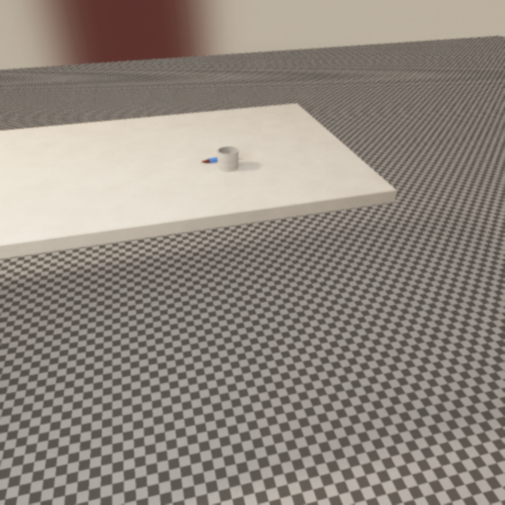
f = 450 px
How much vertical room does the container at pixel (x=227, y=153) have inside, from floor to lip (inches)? 1.5 inches.
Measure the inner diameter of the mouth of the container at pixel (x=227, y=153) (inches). 1.6 inches.
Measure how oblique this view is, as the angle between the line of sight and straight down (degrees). 55 degrees.
